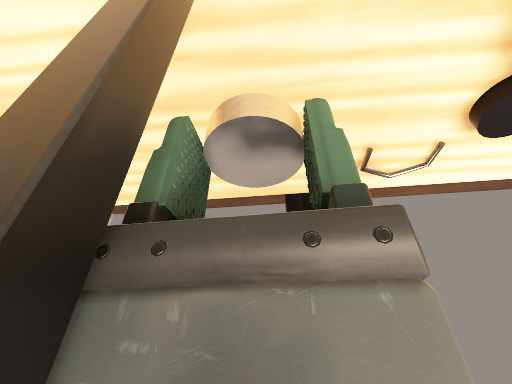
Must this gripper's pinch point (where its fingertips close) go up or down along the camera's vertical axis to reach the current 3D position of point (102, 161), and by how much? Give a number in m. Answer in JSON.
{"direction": "down", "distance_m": 0.020}

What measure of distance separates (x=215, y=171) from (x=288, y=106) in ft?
0.181

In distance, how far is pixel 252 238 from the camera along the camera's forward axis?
6.6 centimetres

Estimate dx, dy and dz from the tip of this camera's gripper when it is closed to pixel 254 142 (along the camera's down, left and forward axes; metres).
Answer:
(0.004, -0.002, -0.005)

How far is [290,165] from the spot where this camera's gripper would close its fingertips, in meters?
0.028

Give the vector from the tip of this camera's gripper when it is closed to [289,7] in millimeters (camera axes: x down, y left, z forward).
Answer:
(-169, -38, 128)

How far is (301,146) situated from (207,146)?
4.9 cm

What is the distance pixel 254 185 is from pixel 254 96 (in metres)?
0.056

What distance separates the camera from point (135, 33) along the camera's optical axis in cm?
9.5

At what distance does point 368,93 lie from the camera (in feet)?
1.116

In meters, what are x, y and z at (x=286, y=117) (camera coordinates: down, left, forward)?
(-0.036, -0.015, 0.116)

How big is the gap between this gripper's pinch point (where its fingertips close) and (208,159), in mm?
27

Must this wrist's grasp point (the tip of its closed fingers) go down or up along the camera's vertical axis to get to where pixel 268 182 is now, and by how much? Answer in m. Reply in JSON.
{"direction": "down", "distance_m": 0.023}

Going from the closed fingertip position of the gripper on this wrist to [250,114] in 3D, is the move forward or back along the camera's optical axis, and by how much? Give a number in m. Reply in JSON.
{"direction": "back", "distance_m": 0.018}

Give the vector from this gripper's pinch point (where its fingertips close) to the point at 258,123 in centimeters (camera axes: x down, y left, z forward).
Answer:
(-0.3, -0.3, -1.5)

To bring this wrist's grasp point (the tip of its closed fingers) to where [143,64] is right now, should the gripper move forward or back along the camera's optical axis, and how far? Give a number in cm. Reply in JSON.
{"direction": "back", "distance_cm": 2.9}

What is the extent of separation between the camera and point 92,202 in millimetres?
67

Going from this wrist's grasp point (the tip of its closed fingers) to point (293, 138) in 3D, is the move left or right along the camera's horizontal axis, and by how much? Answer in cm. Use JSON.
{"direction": "right", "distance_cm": 2.1}

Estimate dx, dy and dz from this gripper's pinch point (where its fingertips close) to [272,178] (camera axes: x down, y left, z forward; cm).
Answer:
(2.1, -1.2, 1.9)

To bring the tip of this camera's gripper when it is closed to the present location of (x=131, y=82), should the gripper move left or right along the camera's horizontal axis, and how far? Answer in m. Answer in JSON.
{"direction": "left", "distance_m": 0.044}
